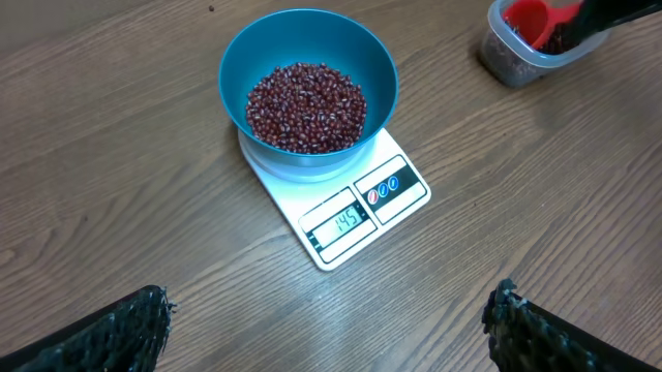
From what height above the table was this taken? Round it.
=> 36 cm.
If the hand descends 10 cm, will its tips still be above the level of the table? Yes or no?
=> Yes.
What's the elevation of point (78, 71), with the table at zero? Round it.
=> 0 cm.
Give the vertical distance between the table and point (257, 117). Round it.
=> 5 cm.
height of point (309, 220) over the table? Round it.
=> 2 cm.
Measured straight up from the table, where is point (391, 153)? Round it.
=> 2 cm.
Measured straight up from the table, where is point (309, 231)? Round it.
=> 2 cm.
